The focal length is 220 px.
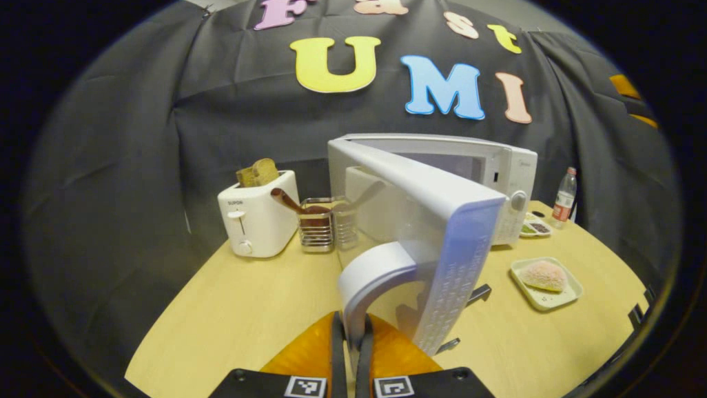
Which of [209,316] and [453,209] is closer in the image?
[453,209]

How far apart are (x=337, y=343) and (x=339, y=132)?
0.77 m

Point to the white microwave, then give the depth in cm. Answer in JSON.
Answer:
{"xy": [503, 176], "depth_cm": 39.7}

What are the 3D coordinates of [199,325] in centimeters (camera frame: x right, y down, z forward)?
(-26.0, 22.8, 24.0)

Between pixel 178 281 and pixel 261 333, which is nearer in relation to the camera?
pixel 261 333

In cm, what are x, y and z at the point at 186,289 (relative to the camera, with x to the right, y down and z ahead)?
(-35.2, 20.1, 32.4)

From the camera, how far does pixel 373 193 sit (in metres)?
0.16

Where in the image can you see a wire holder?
[318,228]

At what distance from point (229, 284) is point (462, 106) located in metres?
1.05

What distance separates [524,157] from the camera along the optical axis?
35.5 cm

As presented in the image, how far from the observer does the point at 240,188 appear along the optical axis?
45.9cm

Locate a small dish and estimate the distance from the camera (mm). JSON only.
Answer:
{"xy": [536, 227], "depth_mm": 511}

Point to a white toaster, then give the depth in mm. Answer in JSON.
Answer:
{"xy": [258, 221], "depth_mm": 434}

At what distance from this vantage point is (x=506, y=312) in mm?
253

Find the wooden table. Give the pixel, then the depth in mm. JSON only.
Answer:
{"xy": [234, 314], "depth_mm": 283}

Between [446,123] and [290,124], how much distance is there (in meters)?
0.61

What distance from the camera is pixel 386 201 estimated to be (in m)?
0.13

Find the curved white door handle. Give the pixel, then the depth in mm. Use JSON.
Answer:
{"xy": [372, 273], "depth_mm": 101}

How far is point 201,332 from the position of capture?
227 mm

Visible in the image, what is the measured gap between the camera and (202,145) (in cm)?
70.1

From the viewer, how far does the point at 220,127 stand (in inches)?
27.40

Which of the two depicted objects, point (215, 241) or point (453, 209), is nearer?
point (453, 209)

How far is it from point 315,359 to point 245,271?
41.7 cm
